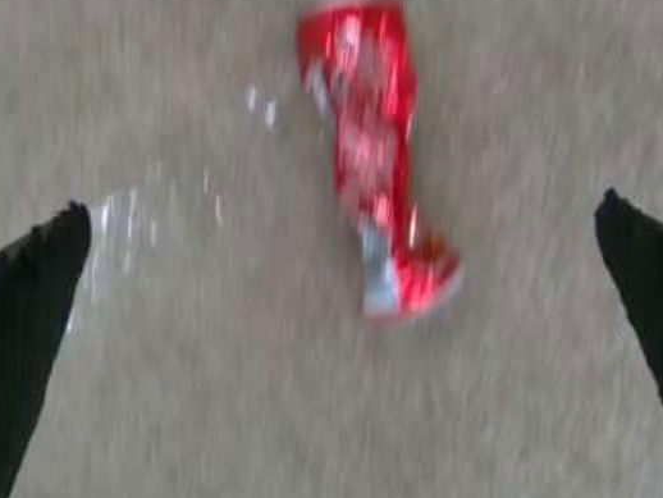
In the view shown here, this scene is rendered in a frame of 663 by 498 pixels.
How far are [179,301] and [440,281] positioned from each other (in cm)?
13.1

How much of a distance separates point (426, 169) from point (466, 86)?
4.1 cm

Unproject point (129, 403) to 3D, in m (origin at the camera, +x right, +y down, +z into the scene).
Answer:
(-0.100, 0.057, 0.304)

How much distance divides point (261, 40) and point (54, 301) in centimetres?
23.6

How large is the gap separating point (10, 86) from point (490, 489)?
11.37 inches

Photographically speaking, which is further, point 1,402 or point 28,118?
point 28,118

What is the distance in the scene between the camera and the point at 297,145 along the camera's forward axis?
12.72 inches

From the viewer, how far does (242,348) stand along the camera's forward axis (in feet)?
1.024

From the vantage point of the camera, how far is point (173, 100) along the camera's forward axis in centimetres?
31.7

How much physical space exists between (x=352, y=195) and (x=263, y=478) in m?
0.114

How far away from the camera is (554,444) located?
328 mm

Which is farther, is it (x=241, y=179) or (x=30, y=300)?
(x=241, y=179)

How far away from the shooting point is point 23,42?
31.1cm

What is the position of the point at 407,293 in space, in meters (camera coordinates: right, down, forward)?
(0.036, 0.016, 0.305)

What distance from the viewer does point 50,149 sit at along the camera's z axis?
0.308 metres

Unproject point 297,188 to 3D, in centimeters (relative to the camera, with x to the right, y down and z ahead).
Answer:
(-1.8, -2.3, 32.1)

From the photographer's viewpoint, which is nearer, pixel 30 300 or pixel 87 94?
pixel 30 300

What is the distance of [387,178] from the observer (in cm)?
29.4

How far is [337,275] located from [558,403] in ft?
0.409

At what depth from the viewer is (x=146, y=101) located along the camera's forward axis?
0.316m

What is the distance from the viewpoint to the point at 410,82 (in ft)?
0.990
